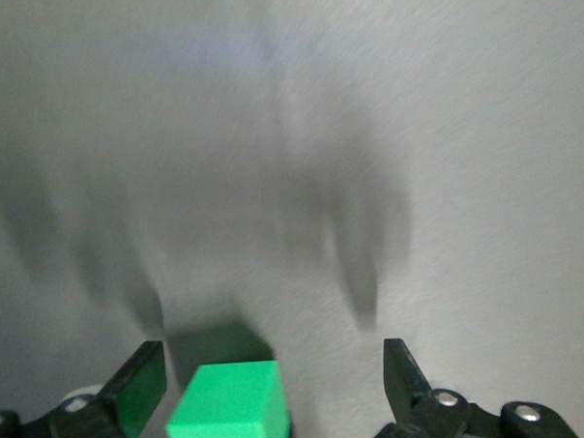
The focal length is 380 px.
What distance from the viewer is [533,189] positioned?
149mm

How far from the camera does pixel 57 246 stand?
15.3 centimetres

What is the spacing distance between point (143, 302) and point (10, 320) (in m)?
0.059

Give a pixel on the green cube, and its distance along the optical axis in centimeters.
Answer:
(229,407), 13.5 centimeters

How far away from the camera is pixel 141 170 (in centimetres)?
14.5

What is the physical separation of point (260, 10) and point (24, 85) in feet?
0.294

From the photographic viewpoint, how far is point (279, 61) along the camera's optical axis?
135 mm

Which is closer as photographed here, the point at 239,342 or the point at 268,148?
the point at 268,148

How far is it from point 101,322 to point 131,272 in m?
0.029

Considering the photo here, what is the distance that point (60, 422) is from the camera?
0.098 metres

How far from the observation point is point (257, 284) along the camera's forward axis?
0.159 m

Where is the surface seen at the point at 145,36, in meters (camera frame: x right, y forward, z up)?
(-0.052, 0.133, 0.064)

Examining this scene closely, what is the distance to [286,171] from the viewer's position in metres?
0.146

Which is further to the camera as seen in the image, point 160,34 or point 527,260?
point 527,260

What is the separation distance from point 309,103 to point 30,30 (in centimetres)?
10.1

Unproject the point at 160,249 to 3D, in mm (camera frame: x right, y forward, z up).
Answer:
(-54, 154, -13)

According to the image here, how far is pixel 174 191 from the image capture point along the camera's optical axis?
0.148 m
